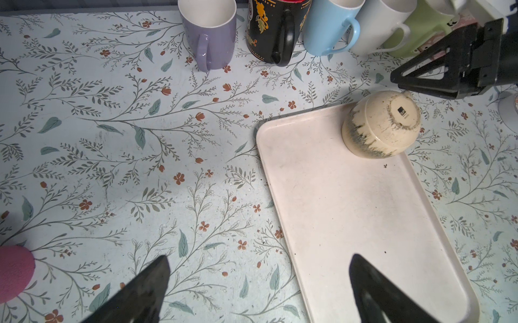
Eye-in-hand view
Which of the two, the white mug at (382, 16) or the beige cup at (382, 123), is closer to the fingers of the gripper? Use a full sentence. In the comparison of the white mug at (382, 16) and the beige cup at (382, 123), the gripper's nearest is the beige cup.
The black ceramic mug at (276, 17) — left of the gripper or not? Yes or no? no
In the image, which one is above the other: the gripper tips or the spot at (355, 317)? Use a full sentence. The gripper tips appear above the spot at (355, 317) in the image.
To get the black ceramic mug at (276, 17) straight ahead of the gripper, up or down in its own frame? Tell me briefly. Move up.
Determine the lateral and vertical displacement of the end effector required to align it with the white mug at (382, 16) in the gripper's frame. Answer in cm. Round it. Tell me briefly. Move the gripper 22 centimeters right and 16 centimeters up.
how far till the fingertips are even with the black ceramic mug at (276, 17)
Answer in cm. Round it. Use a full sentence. Moving straight along its axis, the tool tip reaches the level of the black ceramic mug at (276, 17) after 29 centimeters.
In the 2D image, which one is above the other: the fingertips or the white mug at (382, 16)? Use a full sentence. In the 2D image, the white mug at (382, 16) is above the fingertips.
